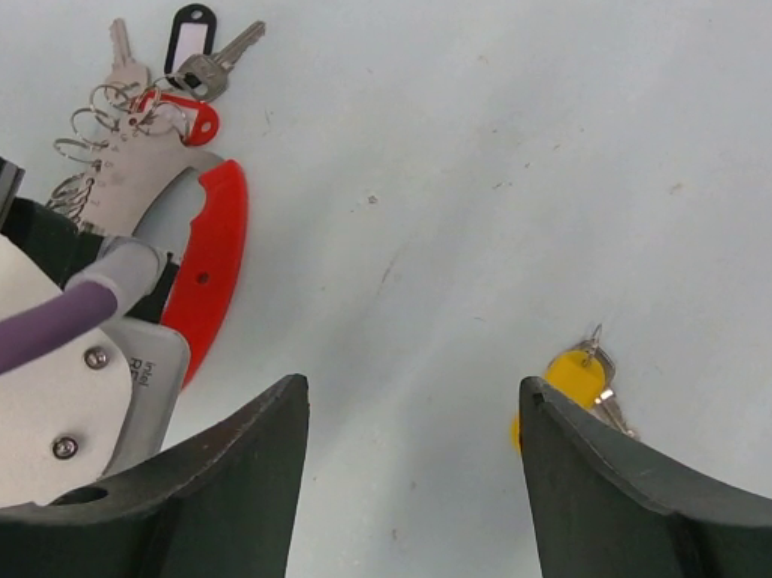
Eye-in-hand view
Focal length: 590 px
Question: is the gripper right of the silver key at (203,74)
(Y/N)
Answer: Y

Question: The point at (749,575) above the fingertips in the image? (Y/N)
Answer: N

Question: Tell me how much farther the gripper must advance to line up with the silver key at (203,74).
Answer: 8.0 in

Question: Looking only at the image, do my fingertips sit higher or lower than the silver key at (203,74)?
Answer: lower

